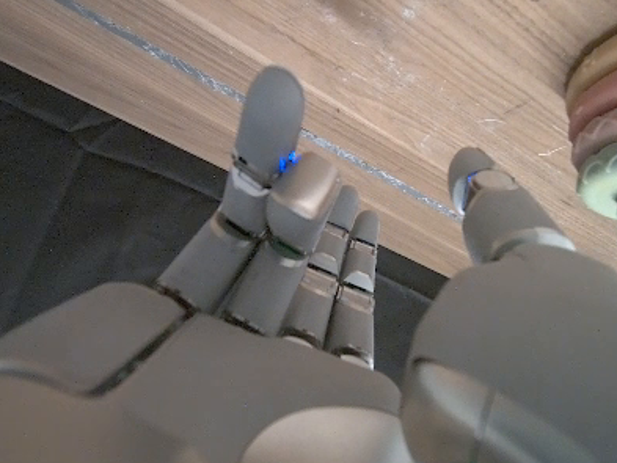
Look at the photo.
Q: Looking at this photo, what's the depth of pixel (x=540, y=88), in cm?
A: 22.3 centimetres from the camera.
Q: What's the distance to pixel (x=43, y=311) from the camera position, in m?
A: 0.505 metres, roughly.
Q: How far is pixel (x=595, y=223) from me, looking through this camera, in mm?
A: Looks like 339 millimetres.
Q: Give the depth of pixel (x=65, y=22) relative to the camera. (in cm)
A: Pixel (x=65, y=22) sits about 37.0 centimetres away.
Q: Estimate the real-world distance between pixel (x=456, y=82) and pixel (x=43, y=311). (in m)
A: It's about 0.574 metres.
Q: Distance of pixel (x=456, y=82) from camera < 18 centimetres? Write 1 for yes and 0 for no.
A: 0
